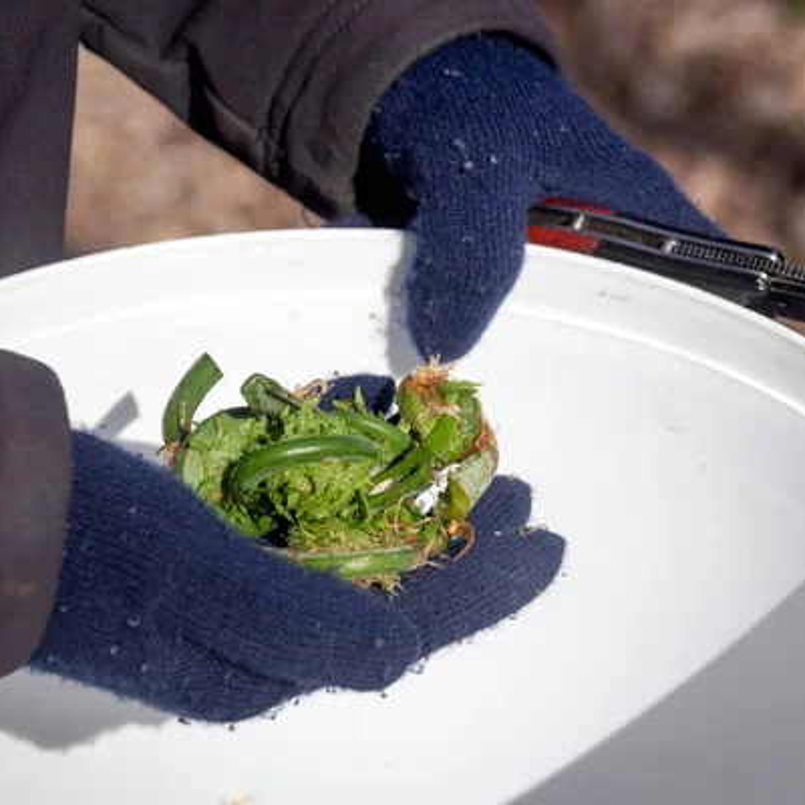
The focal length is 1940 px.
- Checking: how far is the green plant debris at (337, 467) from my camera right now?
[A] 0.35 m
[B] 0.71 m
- [B]
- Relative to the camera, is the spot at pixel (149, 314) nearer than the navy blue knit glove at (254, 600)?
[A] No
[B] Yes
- [A]
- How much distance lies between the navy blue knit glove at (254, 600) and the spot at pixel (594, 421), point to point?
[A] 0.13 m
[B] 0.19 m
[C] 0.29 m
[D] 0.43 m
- [B]
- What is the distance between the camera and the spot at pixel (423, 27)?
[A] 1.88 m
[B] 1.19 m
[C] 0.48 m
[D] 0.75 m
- [D]
